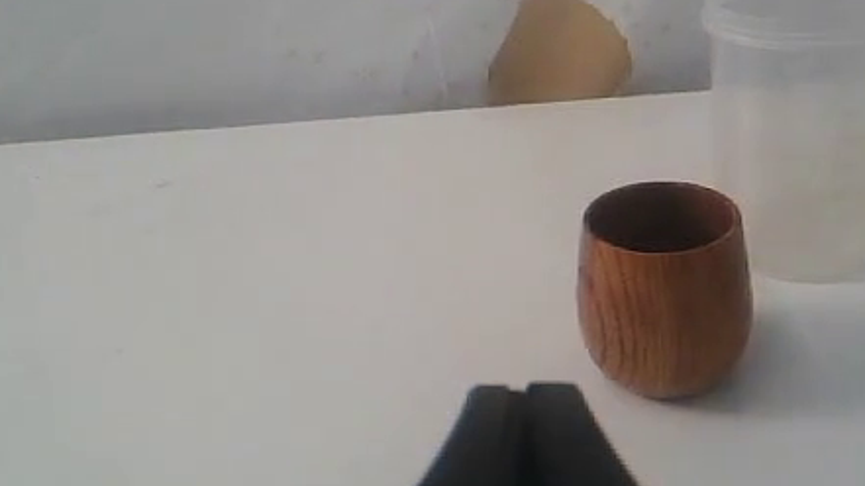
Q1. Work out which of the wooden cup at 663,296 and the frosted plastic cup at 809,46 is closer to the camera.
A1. The wooden cup.

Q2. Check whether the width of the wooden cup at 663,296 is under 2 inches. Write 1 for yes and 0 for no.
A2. 0

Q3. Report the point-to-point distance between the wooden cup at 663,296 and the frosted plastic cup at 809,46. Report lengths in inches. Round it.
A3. ~6 inches.

